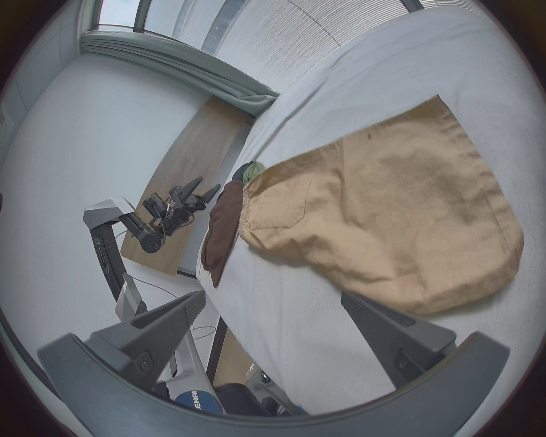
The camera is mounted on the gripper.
<question>Does the spot at pixel (253,153) appear deeper in the image than the spot at pixel (313,106)?</question>
<answer>Yes.</answer>
<question>what is distance of the spot at pixel (303,162) to the camera</question>
<answer>Around 301 millimetres.</answer>
<question>What's the depth of the spot at pixel (203,256) in this frame?</question>
<answer>I'd estimate 596 millimetres.</answer>
